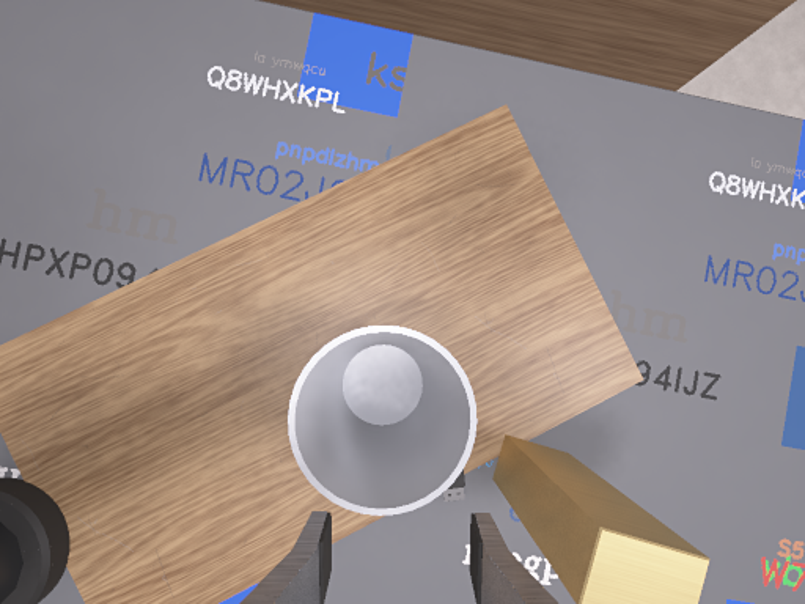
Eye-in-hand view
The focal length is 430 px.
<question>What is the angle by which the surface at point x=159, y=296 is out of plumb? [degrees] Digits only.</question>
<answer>90</answer>
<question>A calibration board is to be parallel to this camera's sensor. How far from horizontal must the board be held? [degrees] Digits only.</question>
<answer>3</answer>
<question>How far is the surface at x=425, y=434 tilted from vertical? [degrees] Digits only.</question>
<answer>8</answer>
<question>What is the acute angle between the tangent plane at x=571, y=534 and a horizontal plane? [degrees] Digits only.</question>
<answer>90</answer>
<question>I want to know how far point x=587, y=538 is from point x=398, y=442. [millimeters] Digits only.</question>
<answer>117</answer>
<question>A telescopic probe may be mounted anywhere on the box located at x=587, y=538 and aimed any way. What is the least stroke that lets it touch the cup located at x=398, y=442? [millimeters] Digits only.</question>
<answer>49</answer>
